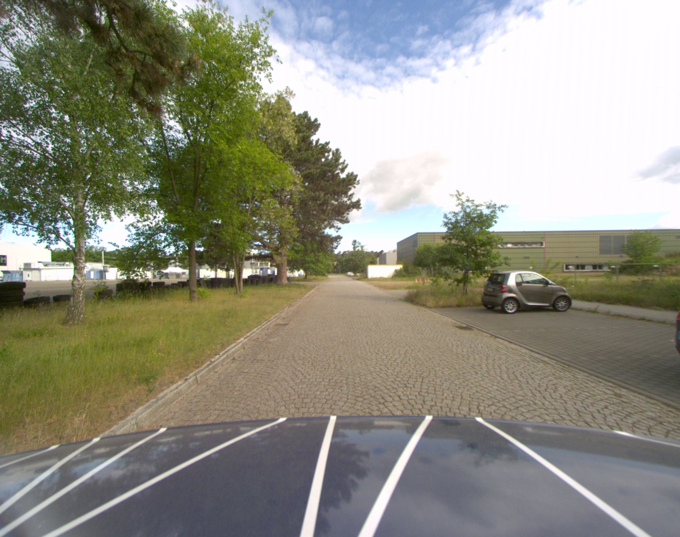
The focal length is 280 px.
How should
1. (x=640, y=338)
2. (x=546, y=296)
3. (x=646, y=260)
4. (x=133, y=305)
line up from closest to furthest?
(x=640, y=338) → (x=546, y=296) → (x=133, y=305) → (x=646, y=260)

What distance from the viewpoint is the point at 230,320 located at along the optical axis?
26.6 feet

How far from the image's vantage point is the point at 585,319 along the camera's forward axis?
31.3ft

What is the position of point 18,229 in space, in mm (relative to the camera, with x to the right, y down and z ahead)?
(-7613, -929, 6555)

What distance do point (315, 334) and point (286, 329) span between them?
5.02 ft

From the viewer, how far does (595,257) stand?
66.0 m

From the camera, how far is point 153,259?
1233 cm

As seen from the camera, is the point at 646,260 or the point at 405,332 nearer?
the point at 405,332

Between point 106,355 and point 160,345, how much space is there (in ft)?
2.46

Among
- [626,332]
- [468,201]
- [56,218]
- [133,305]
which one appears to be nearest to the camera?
[56,218]

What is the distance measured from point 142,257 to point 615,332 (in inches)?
698

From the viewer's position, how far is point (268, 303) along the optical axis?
12.9 meters

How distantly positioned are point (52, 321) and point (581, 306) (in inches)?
727

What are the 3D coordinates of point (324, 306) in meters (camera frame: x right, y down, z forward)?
(-0.83, 1.90, 14.14)

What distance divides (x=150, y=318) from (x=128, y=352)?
403 centimetres

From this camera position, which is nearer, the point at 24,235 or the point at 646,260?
the point at 24,235

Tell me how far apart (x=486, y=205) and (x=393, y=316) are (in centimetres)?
751

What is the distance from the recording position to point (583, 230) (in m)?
66.0

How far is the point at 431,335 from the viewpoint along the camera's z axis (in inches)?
302

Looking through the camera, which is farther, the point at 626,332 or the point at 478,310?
the point at 478,310

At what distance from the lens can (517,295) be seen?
10.3 metres

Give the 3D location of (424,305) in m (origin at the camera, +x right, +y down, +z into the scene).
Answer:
(3.98, 1.77, 13.46)

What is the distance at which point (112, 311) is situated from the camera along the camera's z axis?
944cm
